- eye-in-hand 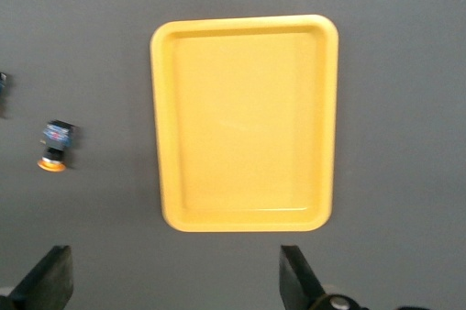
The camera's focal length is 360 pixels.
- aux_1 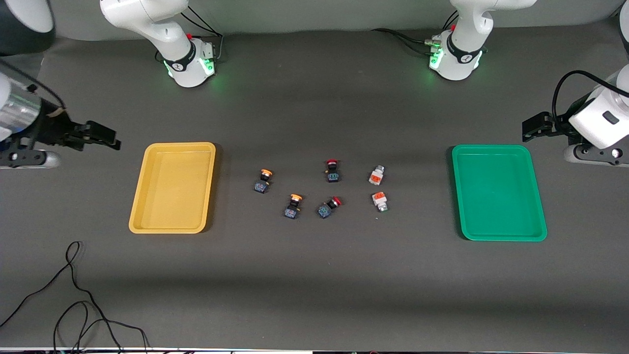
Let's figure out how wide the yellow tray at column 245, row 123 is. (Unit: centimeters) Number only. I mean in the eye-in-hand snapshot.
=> 27
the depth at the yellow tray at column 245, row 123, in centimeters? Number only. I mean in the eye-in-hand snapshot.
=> 56
